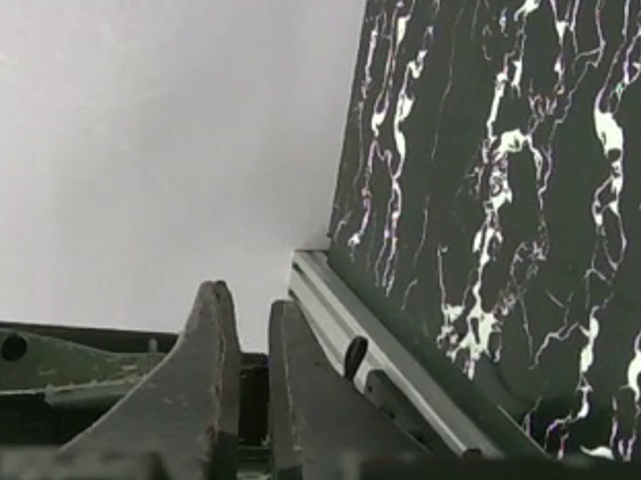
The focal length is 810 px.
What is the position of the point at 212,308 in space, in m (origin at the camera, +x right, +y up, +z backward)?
(-0.018, -0.011, -0.131)

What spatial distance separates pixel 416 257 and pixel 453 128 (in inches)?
3.90

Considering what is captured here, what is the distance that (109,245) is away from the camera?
2.430ft

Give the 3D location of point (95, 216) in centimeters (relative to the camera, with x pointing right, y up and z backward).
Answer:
(-20.6, 2.2, -72.6)

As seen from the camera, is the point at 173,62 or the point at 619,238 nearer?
the point at 619,238

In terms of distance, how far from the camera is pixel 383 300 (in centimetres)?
63.3

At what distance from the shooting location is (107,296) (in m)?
0.76

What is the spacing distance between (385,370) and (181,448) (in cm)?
53.2

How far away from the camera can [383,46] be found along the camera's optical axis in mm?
640

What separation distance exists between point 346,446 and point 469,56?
1.548ft

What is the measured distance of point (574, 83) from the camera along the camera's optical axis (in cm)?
42.8

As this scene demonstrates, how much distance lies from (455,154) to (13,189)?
391mm

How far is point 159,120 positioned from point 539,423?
424 millimetres

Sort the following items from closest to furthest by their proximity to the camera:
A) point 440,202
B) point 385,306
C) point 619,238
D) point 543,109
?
point 619,238 → point 543,109 → point 440,202 → point 385,306

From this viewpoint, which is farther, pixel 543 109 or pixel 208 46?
pixel 208 46

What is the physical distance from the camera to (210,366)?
10.5 cm

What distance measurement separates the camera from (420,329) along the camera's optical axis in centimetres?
57.9

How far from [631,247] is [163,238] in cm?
47.2

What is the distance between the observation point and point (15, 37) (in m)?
0.65

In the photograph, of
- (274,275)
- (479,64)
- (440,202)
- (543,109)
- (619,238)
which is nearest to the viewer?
(619,238)

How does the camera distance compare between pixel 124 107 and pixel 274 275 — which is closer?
pixel 124 107

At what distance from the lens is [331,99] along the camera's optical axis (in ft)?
2.48

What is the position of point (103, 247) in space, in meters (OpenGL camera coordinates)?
(-0.202, -0.007, -0.740)
